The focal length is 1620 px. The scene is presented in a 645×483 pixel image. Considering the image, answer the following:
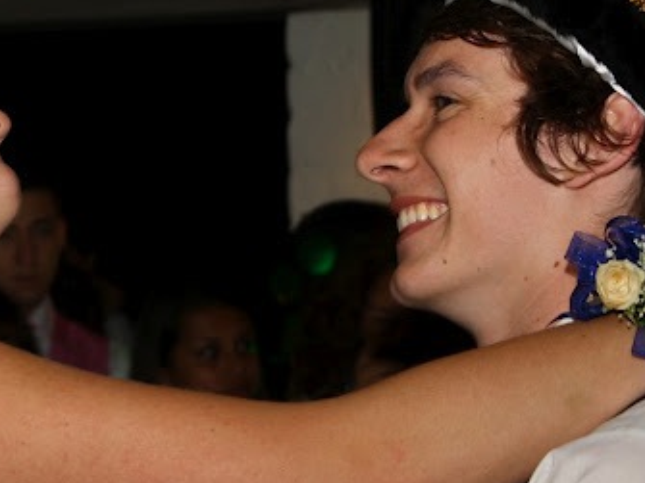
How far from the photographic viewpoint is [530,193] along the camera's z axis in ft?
6.54

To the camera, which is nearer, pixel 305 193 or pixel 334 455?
pixel 334 455

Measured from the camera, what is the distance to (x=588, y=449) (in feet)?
5.46

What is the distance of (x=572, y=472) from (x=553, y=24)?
1.80 feet

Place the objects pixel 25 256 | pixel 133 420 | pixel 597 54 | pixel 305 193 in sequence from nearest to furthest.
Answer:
pixel 133 420 → pixel 597 54 → pixel 25 256 → pixel 305 193

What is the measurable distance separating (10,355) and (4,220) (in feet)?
1.15

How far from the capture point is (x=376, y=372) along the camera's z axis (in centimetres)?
430

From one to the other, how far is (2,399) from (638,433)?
65 cm

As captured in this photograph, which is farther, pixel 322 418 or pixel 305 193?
pixel 305 193

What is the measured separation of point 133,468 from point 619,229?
609mm

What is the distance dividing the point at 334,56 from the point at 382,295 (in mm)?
2180

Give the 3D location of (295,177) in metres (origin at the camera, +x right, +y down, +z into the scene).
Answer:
(-0.11, -0.25, 6.42)

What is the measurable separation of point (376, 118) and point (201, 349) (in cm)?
115

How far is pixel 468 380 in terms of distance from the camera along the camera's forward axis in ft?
5.58

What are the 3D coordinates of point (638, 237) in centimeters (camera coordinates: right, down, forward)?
(34, 0, 179)

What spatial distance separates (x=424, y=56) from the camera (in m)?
2.08

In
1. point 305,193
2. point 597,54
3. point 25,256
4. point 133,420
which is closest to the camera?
point 133,420

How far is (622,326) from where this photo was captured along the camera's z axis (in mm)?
1785

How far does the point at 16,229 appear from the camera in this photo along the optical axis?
5.13 meters

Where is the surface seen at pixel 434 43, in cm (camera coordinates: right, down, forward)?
(14, -25, 208)

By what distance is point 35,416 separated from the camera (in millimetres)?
1567

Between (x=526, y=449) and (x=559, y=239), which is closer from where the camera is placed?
(x=526, y=449)

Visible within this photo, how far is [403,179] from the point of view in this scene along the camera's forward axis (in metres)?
2.07
